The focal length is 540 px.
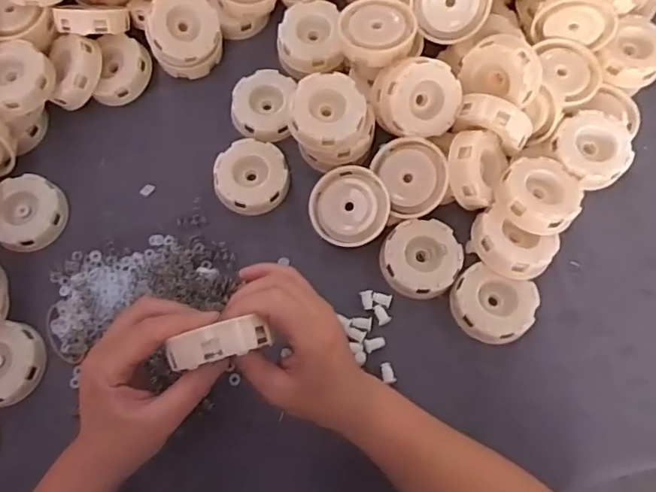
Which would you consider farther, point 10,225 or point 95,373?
point 10,225

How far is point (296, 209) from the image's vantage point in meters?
0.488

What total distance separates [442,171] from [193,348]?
0.258m

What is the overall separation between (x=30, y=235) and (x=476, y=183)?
1.255ft

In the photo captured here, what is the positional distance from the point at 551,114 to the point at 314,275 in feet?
0.799

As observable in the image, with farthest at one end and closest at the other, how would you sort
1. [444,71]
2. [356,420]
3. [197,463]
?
[444,71], [197,463], [356,420]

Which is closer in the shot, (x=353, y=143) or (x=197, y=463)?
(x=197, y=463)

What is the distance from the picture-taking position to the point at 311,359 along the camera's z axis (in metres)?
0.326

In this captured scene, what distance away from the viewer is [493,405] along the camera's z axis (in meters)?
0.442

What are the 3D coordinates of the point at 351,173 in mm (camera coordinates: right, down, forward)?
(20, -63, 469)

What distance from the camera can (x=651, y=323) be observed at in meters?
0.472

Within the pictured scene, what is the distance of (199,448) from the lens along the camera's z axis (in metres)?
0.417

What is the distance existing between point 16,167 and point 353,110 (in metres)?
0.308

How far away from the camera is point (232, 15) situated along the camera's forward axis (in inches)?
20.21

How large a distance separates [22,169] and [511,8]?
19.14 inches

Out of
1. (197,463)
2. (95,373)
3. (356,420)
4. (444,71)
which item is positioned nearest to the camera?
(95,373)

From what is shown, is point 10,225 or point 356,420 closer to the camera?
point 356,420

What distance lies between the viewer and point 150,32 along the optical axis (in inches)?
18.81

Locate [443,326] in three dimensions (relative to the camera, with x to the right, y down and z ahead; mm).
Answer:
(96, 68, 460)

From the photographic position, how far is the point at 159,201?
48.2 cm

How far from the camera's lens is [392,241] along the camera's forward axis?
1.517 ft

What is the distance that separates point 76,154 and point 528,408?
45.2 cm

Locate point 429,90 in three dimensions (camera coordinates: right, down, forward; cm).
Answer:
(8.5, -13.0, 45.8)
